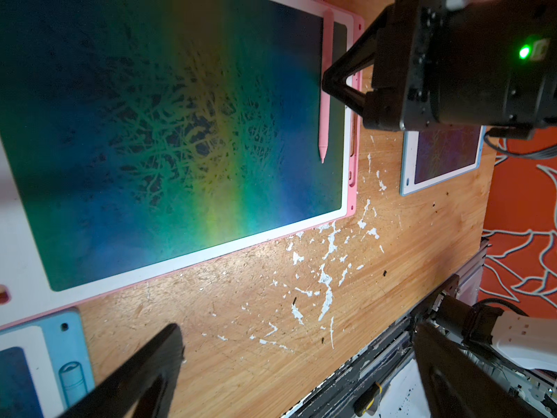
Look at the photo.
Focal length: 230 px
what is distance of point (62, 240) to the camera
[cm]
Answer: 14.2 centimeters
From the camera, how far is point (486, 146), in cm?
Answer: 46.3 centimeters
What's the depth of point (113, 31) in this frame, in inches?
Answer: 5.2 inches
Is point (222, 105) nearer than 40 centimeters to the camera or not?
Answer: yes
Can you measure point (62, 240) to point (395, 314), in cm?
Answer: 43.9 centimeters
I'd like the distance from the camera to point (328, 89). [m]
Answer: 0.203 meters
